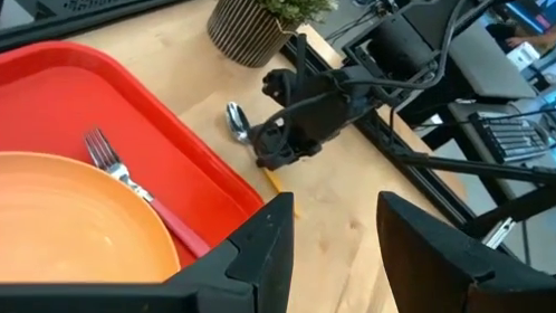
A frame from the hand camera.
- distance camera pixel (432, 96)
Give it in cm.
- 101.5 centimetres
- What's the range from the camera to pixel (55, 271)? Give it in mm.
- 331 millimetres
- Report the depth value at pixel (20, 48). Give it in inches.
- 15.9 inches
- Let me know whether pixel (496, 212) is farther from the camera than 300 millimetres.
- Yes
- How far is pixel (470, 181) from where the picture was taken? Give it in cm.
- 91.3 centimetres
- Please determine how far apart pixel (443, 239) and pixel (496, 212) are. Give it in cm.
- 77.9 centimetres
